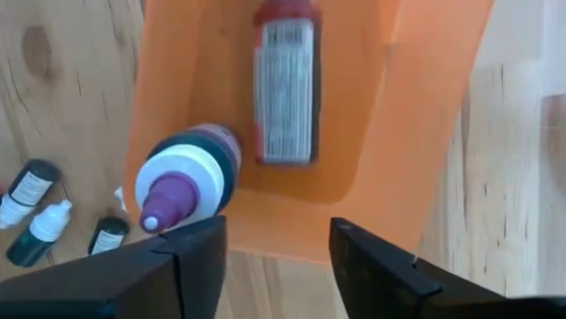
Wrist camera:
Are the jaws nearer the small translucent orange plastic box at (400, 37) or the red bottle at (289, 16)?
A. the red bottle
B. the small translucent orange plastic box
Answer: A
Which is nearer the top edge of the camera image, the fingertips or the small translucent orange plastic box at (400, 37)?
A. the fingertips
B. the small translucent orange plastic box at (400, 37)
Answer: B
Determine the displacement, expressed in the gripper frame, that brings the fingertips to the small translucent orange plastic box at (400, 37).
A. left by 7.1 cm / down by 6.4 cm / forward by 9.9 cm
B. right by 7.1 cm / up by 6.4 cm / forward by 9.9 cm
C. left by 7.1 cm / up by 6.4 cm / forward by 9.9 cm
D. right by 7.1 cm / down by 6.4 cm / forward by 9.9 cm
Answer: B
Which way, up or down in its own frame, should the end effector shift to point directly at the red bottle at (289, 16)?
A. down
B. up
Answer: B
